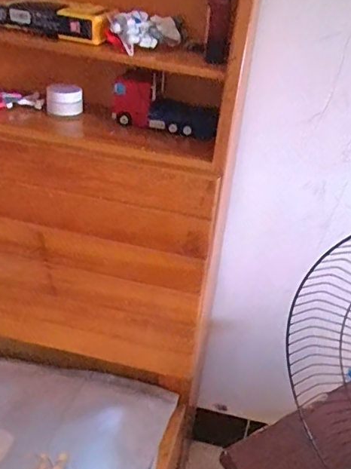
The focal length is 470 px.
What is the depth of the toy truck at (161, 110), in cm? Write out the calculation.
Opposite edges: (111, 94), (219, 113)
Actual span ≈ 16.3 cm
Apparent span = √((219 − 111)² + (113 − 94)²) = 110 px
Distance from the camera = focal length × actual span ÷ apparent span = 470 × 16.3 ÷ 110 = 69.6 cm
